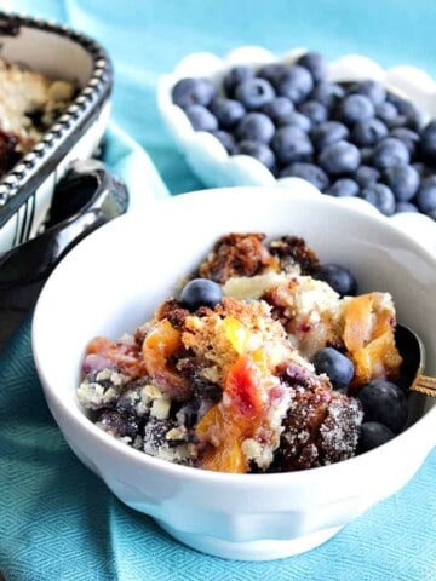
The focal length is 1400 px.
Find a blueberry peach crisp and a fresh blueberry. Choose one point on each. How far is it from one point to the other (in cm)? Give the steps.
Blueberry peach crisp: pixel (252, 366), depth: about 38.5 cm
Fresh blueberry: pixel (384, 403), depth: about 40.2 cm
Offset across the image: about 4.0 cm
Depth offset = 40.2 - 38.5 = 1.7 cm
Straight-line distance = sqrt(offset across the image^2 + depth offset^2) = sqrt(4.0^2 + 1.7^2) = 4.3 cm
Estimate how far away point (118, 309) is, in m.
0.45
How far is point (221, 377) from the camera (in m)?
0.39
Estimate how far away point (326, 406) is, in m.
0.39
